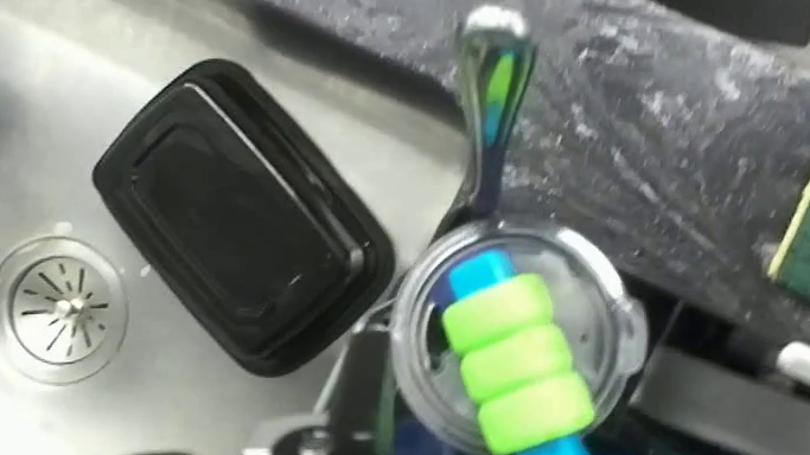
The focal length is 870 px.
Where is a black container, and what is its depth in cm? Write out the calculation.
Location: (238, 211)
Edge pixels: (169, 283), (321, 153)
Size in pixels = sqrt((321 - 169)^2 + (283 - 153)^2) = 200 px
True size ≈ 15.2 cm
Depth = focal length * true size / size in pixels = 870 * 15.2 / 200 = 66.1 cm
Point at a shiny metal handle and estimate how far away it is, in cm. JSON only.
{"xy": [497, 49], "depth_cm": 29.6}
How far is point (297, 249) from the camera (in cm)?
63.0
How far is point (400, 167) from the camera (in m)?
0.652
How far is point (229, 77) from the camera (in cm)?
63.7
